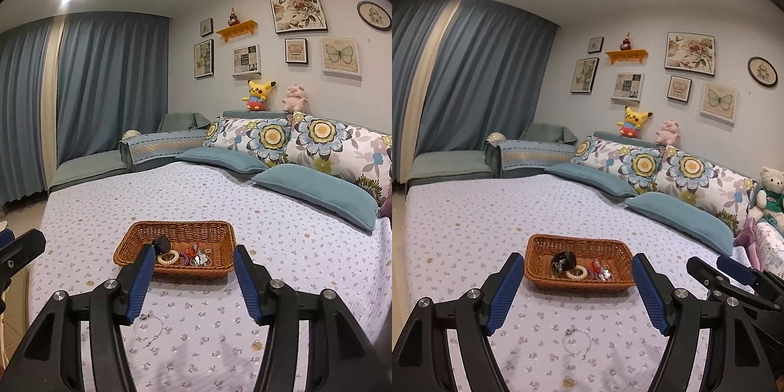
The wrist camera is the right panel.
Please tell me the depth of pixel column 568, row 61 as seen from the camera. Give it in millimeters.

1943mm.

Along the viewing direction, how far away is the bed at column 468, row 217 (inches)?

23.5in.

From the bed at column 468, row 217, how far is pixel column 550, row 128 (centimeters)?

170.9cm.

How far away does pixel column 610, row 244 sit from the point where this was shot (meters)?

0.565m.

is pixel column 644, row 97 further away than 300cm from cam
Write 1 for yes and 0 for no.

0

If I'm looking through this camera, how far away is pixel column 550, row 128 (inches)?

81.5in.

